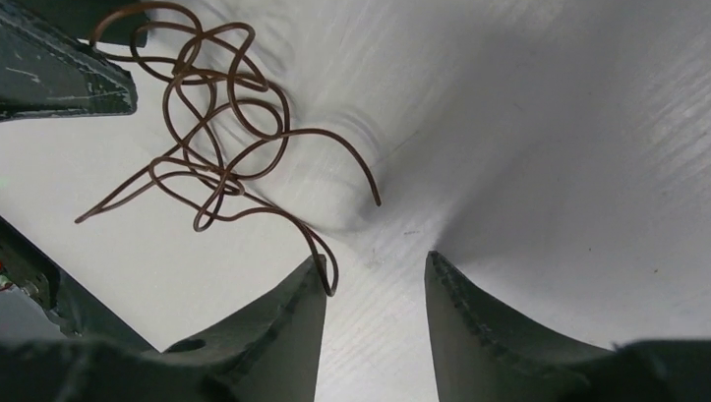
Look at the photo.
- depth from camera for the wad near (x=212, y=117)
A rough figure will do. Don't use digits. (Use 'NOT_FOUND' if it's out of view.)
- six inches
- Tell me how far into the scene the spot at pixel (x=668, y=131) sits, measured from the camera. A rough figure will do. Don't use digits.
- four inches
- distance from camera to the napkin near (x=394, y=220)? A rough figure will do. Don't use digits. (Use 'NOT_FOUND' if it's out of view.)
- NOT_FOUND
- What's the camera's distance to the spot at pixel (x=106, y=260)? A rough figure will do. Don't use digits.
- eleven inches
